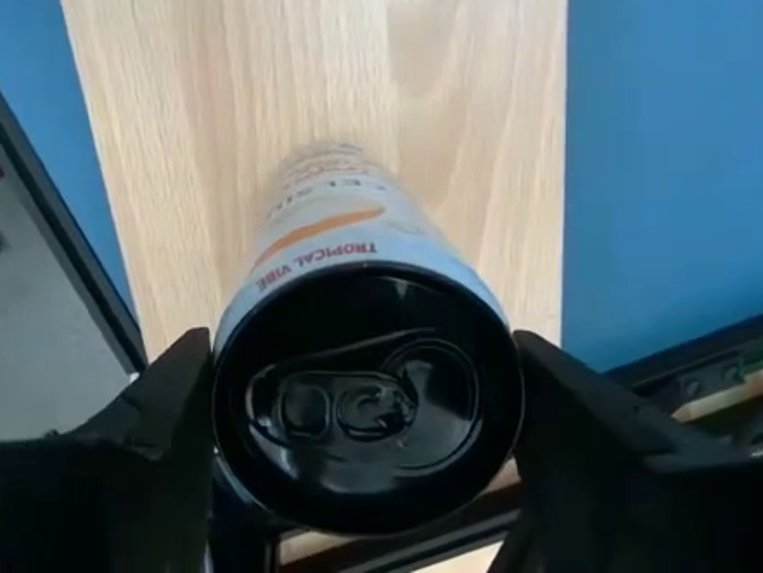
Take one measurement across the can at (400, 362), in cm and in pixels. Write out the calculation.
Real size ≈ 4.9 cm
Edges: (231, 300), (522, 408)
Size in the image = √((522 − 231)² + (408 − 300)²) = 310 px
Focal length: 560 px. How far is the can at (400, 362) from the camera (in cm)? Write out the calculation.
Depth = focal length × real size / size in the image = 560 × 4.9 / 310 = 8.9 cm
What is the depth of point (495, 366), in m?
0.088
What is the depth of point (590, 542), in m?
0.069
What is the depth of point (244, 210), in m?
0.238
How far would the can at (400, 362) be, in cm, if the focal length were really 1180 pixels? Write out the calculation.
Depth = focal length × real size / size in the image = 1180 × 4.9 / 310 = 18.7 cm
